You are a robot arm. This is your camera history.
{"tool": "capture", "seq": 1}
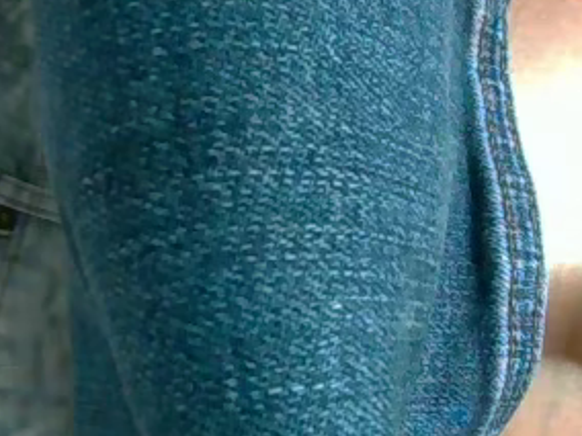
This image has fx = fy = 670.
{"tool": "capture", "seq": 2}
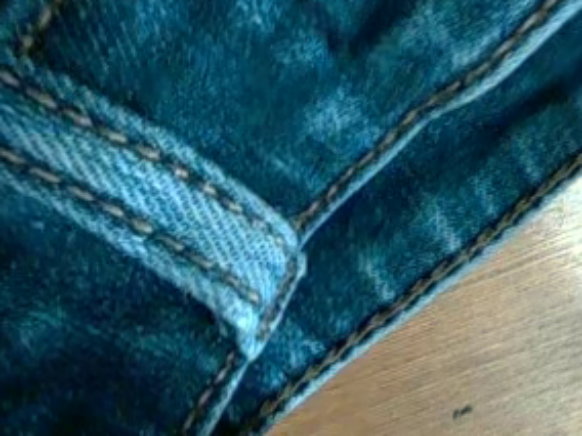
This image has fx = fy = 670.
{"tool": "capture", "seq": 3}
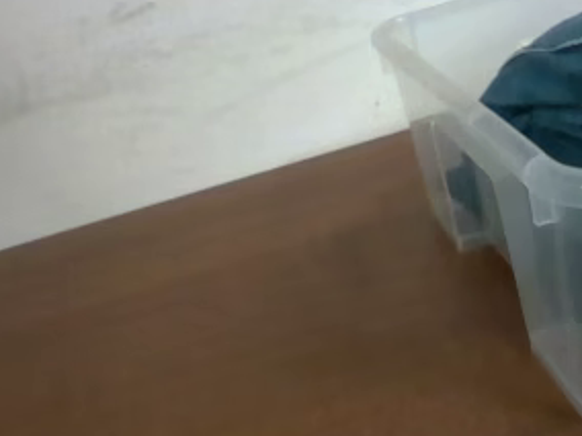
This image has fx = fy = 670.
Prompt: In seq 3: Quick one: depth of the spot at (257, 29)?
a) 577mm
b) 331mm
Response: a

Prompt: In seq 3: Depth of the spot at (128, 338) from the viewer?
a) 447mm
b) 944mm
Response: a

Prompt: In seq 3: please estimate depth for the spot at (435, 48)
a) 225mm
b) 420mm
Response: b

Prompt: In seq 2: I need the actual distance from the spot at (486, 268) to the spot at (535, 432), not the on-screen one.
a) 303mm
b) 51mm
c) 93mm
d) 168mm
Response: c

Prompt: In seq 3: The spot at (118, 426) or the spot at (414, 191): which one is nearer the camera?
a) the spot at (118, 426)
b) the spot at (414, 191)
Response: a

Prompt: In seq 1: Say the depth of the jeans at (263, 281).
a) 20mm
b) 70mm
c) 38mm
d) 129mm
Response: b

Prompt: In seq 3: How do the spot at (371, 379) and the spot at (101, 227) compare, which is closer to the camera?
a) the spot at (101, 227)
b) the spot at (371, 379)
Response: b

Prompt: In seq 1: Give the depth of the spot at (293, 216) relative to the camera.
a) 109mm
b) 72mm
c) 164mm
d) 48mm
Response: b

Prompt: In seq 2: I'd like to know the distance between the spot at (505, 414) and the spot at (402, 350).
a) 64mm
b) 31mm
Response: a

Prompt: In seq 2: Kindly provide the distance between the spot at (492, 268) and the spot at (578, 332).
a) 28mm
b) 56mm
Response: b

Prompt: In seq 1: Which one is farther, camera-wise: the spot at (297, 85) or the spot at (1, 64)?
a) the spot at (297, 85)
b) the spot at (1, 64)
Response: b

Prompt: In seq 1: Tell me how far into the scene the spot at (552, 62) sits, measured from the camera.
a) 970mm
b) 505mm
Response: b

